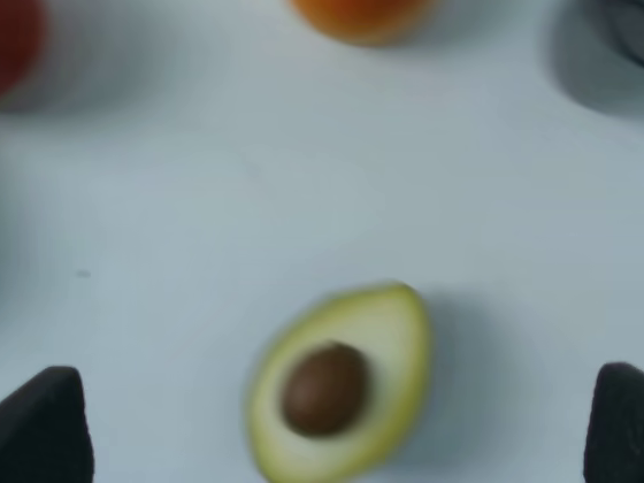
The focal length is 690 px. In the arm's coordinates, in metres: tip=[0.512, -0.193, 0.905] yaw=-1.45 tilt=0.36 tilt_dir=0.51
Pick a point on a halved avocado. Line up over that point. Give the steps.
Halved avocado: pixel (339, 384)
Where the gripper would land: (380, 258)
Gap right in the picture ≈ -0.014 m
Gap up in the picture ≈ -0.041 m
Picture right, in the arm's axes = (cos(yaw), sin(yaw)) = (cos(-1.45), sin(-1.45)) = (0.121, -0.993)
Picture up, in the arm's axes = (-sin(yaw), cos(yaw)) = (0.993, 0.121)
Move = gap right · picture right + gap up · picture up = -0.014 · (0.121, -0.993) + (-0.041) · (0.993, 0.121) = (-0.042, 0.009) m
New position = tip + move = (0.512, -0.193) + (-0.042, 0.009) = (0.470, -0.184) m
Length of the move = √((-0.042)² + 0.009²) = 0.043 m
Already lined up (within 0.02 m)? 0.043 ≥ 0.02, so no
